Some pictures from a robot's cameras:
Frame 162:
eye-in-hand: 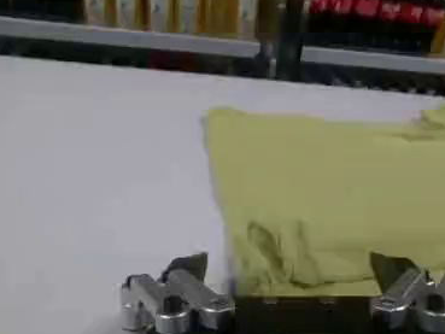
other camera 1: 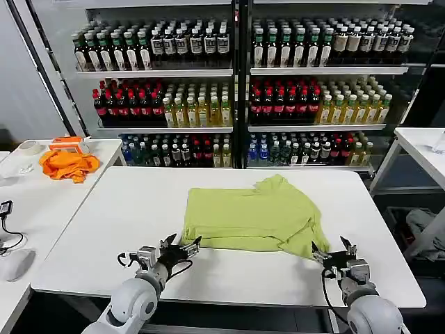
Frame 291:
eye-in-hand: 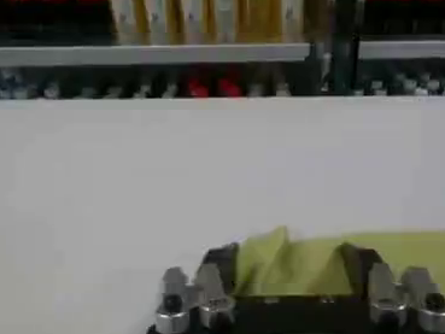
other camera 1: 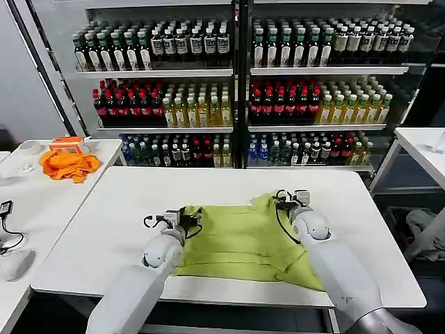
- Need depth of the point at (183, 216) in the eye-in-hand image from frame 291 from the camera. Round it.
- 24 centimeters
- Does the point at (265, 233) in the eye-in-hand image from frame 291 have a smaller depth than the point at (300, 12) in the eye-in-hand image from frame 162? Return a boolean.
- true
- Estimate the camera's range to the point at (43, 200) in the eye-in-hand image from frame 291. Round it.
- 26 centimeters
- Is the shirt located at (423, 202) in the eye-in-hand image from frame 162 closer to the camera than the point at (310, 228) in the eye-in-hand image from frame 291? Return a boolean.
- false
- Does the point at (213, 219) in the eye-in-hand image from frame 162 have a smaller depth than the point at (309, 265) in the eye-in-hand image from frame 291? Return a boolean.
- false
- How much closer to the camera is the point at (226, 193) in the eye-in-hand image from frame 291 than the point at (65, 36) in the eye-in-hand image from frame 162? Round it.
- 72 centimeters
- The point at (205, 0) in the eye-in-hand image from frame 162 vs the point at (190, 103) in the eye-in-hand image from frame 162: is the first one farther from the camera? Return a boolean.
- true
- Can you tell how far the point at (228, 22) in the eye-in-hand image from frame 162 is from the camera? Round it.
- 103 centimeters
